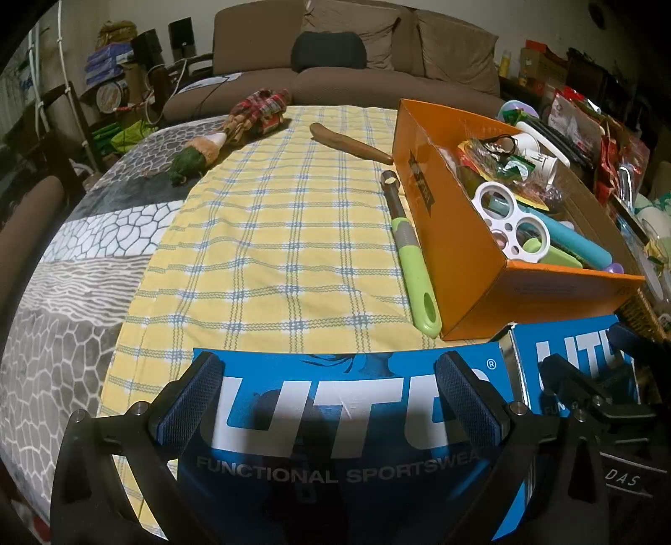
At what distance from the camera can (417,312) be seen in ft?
0.611

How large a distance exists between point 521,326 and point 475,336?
5.0 cm

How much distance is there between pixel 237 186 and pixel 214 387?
266 millimetres

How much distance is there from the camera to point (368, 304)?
0.197 meters

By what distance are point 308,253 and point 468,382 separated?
0.177 metres

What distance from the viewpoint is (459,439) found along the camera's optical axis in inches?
3.43

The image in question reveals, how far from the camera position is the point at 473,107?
0.854 metres

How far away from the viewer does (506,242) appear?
0.186 m

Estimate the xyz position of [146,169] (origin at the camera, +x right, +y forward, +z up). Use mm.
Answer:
(-340, 359, 203)

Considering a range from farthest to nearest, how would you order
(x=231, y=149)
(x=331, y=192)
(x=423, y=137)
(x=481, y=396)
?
(x=231, y=149) > (x=331, y=192) > (x=423, y=137) > (x=481, y=396)

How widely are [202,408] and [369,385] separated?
0.236 ft

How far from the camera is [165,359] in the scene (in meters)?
0.164

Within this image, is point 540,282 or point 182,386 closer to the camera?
point 182,386

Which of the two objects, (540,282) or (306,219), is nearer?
(540,282)

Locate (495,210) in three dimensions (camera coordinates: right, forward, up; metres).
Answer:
(0.158, 0.205, 0.066)

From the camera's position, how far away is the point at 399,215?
259 mm

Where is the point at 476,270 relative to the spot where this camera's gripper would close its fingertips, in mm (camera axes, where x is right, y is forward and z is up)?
(87, 5, 40)

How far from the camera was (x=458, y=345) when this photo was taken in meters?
0.173

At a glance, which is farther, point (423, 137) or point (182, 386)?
point (423, 137)

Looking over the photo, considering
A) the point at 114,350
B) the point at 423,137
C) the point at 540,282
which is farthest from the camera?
the point at 423,137

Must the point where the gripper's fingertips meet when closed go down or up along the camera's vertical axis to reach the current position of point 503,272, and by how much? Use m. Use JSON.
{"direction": "up", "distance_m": 0.038}

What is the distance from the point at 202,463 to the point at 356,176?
32.1 centimetres

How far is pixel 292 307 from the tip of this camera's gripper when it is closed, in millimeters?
73

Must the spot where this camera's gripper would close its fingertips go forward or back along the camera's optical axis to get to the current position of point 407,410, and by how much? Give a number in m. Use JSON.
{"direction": "back", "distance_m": 0.031}

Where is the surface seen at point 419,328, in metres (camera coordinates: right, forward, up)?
(0.066, 0.182, -0.037)

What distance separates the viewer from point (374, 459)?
0.279ft

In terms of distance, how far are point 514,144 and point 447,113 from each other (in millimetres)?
107
